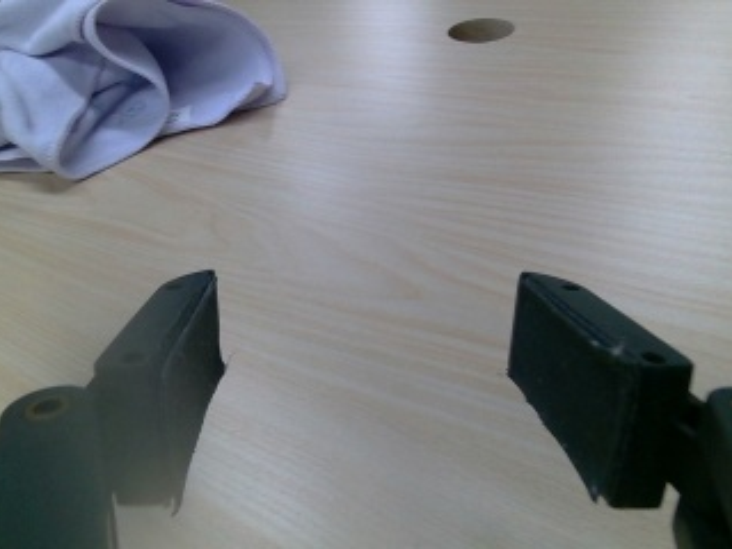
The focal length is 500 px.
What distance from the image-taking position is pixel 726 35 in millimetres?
334

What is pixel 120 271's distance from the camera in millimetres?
235

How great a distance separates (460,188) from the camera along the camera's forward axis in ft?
0.824

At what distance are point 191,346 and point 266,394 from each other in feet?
0.340

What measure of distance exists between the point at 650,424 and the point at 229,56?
13.06 inches

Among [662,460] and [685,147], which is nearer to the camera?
[662,460]

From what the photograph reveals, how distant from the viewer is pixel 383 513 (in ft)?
0.475

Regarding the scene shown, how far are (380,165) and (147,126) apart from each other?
6.40 inches

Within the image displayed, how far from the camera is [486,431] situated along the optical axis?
16.1 cm

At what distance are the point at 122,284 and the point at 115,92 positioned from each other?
171 millimetres

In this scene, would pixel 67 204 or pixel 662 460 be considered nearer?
pixel 662 460

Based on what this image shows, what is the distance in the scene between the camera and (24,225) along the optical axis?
274 millimetres

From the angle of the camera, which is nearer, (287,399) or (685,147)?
(287,399)

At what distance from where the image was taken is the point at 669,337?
0.179m

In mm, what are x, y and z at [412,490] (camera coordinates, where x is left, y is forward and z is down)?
(-14, 149, 64)

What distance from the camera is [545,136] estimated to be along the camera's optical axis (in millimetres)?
277

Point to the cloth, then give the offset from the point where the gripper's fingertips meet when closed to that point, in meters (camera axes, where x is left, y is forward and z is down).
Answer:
(53, 94), offset (0.198, 0.186, -0.121)

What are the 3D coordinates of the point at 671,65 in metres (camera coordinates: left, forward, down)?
(-0.184, 0.317, -0.127)
